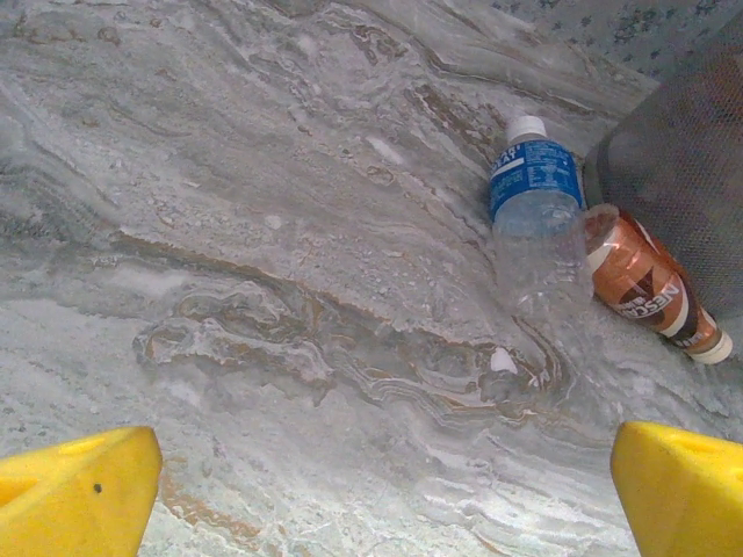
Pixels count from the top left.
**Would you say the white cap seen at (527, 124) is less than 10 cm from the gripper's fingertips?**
No

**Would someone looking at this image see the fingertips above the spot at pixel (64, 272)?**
No

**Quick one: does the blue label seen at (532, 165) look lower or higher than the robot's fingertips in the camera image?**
Higher

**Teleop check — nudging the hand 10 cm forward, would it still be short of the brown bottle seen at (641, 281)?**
Yes

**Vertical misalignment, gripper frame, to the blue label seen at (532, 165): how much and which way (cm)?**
0.5 cm up

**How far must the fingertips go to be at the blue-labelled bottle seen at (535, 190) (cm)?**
26.6 cm

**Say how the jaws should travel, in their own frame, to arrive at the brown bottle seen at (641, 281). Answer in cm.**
18.8 cm right, 7.1 cm down, 22.9 cm forward

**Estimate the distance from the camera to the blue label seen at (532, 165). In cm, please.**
32.3 cm

